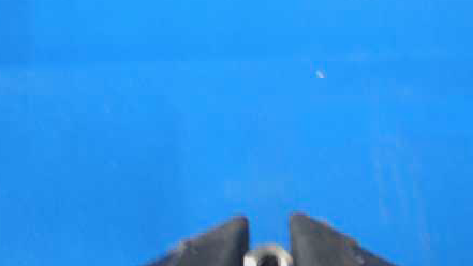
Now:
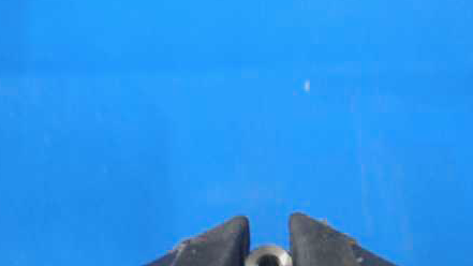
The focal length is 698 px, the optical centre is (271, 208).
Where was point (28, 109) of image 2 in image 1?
[31, 102]
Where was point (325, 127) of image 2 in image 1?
[338, 119]
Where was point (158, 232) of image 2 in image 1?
[166, 230]
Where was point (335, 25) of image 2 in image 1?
[348, 12]
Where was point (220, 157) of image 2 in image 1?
[230, 151]
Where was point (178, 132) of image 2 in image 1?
[186, 125]
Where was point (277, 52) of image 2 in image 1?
[288, 40]
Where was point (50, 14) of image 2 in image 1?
[54, 2]
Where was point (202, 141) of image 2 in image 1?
[211, 134]
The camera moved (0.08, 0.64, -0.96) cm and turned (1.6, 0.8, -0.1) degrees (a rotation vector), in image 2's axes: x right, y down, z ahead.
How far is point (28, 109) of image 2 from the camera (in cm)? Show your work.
Same point in image 1: (31, 102)
Lens distortion: small
Without the rotation = (31, 102) rotated by (-1.6, -0.8, 0.1) degrees = (21, 121)
Disparity in y = 121 − 109 = 12 px
Pixels from centre = 121 − 208 = -87 px
Depth = (focal length × move down − pixels from centre × move ahead) / disparity = (698 × 0.64 − (-87) × (-0.96)) / 12 = (446.72 − 83.52) / 12 = 363.2 / 12 = 30.3 cm
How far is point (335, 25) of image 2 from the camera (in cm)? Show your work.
Same point in image 1: (348, 12)
Lens distortion: small
Without the rotation = (348, 12) rotated by (-1.6, -0.8, 0.1) degrees = (338, 33)
Disparity in y = 33 − 25 = 8 px, too small to triangulate
Depth ≈ 32.8 cm
